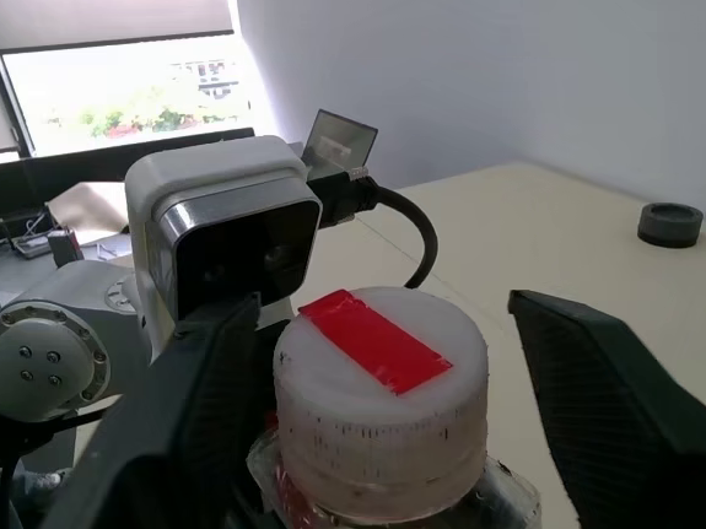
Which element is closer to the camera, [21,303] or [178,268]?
[178,268]

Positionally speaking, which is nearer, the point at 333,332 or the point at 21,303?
the point at 333,332

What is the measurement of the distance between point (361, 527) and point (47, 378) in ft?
0.59

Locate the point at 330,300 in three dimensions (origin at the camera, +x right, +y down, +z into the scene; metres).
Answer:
(-0.005, 0.009, 0.117)

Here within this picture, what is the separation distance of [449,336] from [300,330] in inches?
1.27

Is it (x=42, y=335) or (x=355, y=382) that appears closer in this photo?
(x=355, y=382)

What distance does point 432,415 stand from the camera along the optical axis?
78 mm

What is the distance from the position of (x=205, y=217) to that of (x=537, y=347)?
7.4cm

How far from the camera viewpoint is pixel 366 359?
88mm

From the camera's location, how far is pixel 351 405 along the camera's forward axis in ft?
0.26

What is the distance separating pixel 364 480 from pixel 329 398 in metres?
0.01

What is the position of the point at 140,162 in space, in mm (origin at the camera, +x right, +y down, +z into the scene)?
(-51, -25, 114)

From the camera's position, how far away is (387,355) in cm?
8.8

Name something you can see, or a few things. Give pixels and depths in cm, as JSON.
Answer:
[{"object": "white cap", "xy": [380, 392], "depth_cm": 8.0}]

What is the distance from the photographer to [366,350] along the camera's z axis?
0.09m

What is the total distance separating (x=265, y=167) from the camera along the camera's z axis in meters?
0.12

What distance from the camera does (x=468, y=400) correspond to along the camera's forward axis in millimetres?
82

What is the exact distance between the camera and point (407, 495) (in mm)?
80
